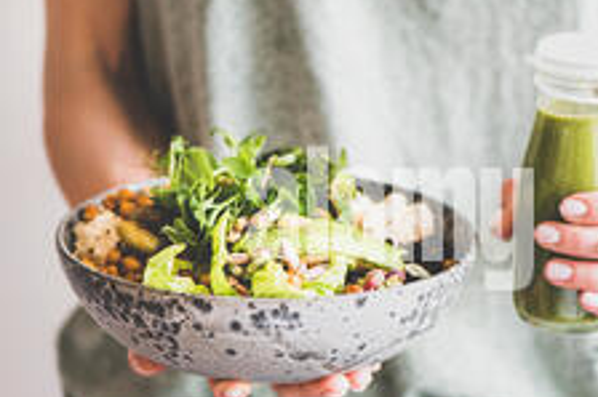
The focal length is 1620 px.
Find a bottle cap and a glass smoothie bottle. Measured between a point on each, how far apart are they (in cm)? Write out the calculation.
Bottle cap: at (588, 70), depth ~ 81.2 cm
Glass smoothie bottle: at (575, 150), depth ~ 83.1 cm
Difference across the image ~ 3.9 cm
Depth difference = 83.1 - 81.2 = 1.9 cm
Total distance = sqrt(difference across the image**2 + depth difference**2) = sqrt(3.9**2 + 1.9**2) = 4.3 cm
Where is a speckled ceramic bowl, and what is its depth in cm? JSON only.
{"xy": [276, 321], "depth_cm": 72.6}
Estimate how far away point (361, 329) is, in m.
0.743
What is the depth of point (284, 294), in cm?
73.5
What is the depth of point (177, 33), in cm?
94.1
